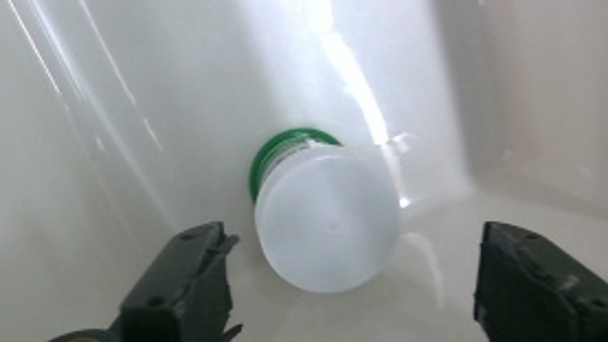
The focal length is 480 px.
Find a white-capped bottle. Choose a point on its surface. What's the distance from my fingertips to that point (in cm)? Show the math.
Where the fingertips would meet: at (352, 268), depth ≈ 11.2 cm
White-capped bottle: at (328, 213), depth ≈ 12.8 cm
Ahead = object depth − fingertip depth = 12.8 − 11.2 = 1.6 cm
Right of the fingertips ≈ -0.5 cm
Down from the fingertips ≈ -1.4 cm
Distance = √(ahead² + right² + down²) = √(1.6² + (-0.5)² + (-1.4)²) = 2.2 cm
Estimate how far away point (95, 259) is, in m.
0.177
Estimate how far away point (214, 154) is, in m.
0.174
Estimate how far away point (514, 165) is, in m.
0.191
